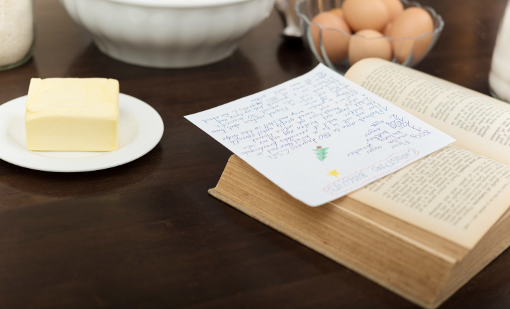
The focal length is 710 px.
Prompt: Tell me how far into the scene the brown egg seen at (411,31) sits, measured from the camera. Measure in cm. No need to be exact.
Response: 72

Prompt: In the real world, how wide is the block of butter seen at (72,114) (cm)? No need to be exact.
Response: 8

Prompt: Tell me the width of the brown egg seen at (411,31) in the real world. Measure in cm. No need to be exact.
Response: 4

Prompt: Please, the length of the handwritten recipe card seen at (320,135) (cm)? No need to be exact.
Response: 21

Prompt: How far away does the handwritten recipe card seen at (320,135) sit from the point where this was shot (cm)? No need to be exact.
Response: 55

